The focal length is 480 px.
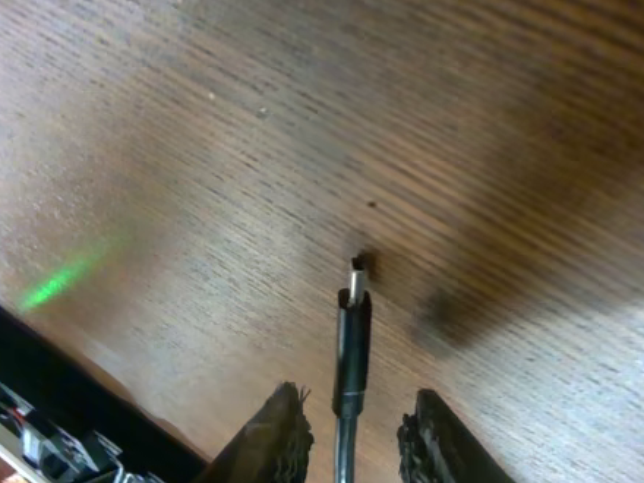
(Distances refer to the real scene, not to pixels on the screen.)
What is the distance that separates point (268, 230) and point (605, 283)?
0.216 ft

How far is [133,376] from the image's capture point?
24.4 centimetres

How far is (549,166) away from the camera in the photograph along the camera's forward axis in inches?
2.38

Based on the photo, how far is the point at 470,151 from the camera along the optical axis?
0.066 meters

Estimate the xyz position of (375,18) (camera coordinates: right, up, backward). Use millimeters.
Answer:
(7, 30, -62)

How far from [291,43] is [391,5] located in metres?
0.018

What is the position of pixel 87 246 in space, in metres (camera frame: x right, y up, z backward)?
(-0.080, -0.002, -0.169)

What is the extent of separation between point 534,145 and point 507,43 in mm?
14

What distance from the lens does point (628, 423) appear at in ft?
0.261

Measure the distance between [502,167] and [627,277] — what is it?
0.078 ft

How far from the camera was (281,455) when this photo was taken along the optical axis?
0.075m

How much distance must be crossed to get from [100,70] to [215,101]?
3.2 cm

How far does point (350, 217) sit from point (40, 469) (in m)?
0.323

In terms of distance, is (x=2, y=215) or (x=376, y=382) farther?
(x=2, y=215)

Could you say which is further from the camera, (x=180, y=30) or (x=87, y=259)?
(x=87, y=259)

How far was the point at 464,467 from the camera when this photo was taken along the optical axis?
6.0 cm

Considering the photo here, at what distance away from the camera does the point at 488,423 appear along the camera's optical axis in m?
0.103

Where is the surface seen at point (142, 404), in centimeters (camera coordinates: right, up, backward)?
(-9.7, -8.9, -26.8)

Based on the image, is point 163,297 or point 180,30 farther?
point 163,297

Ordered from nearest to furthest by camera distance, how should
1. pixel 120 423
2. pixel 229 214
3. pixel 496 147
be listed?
pixel 496 147 → pixel 229 214 → pixel 120 423

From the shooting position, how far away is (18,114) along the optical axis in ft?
0.451

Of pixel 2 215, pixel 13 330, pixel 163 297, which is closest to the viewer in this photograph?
pixel 163 297

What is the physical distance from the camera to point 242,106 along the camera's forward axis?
0.086 metres
